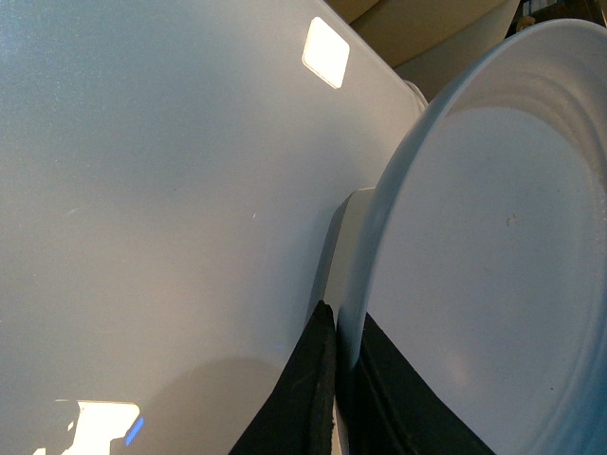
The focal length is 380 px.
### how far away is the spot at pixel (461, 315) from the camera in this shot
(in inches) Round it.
6 in.

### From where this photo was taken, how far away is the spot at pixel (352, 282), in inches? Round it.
4 in.

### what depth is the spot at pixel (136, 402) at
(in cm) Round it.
31 cm.

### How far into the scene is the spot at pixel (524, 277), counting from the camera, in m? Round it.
0.16 m.

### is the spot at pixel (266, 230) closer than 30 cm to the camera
No.

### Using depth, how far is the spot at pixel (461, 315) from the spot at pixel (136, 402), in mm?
286 mm.

